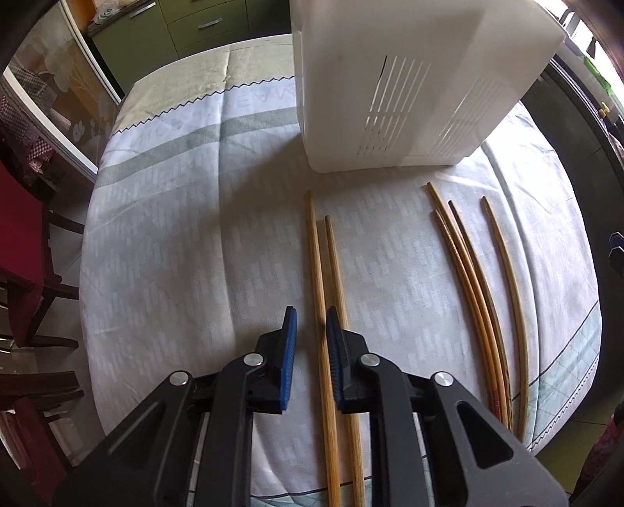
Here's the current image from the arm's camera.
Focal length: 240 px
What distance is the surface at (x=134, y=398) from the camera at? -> 11.7 cm
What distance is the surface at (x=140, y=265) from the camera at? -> 14.3 cm
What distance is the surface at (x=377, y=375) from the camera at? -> 7.1 cm
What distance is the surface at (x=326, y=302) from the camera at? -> 13.9 cm
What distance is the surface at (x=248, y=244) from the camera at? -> 14.8 cm
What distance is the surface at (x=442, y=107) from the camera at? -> 9.8 cm
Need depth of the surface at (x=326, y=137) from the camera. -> 12.1 cm
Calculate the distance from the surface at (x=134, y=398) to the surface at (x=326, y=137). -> 22.0 cm
